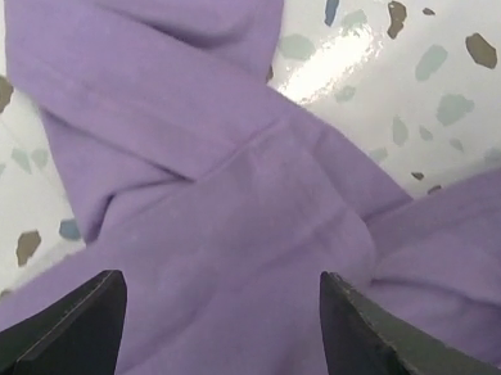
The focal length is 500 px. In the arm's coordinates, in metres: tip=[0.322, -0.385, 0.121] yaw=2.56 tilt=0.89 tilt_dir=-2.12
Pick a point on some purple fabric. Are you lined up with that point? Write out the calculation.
Purple fabric: pixel (210, 189)
Spot straight below the gripper: (235, 261)
Gap right in the picture ≈ -0.011 m
Gap up in the picture ≈ 0.032 m
Picture right, in the arm's axes = (cos(yaw), sin(yaw)) = (cos(2.56), sin(2.56)) = (-0.836, 0.549)
Picture up, in the arm's axes = (-sin(yaw), cos(yaw)) = (-0.549, -0.836)
Move = gap right × picture right + gap up × picture up = -0.011 × (-0.836, 0.549) + 0.032 × (-0.549, -0.836) = (-0.008, -0.033) m
Target = tip + move = (0.322, -0.385) + (-0.008, -0.033) = (0.314, -0.418) m
Distance to move = √((-0.008)² + (-0.033)²) = 0.034 m
Lined up (within 0.02 m)? 0.034 ≥ 0.02, so no
